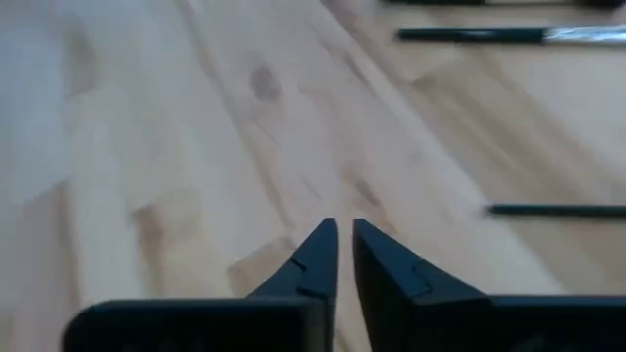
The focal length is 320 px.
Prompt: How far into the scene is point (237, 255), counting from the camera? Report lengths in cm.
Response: 17.1 cm, roughly.

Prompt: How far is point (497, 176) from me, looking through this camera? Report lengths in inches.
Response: Around 6.1 in.

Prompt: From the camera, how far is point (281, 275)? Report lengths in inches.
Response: About 2.6 in from the camera.

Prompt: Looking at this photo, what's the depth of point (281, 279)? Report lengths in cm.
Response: Around 6.5 cm.

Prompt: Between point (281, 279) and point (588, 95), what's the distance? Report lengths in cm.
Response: Around 18.3 cm, point to point.

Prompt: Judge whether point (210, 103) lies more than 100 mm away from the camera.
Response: Yes

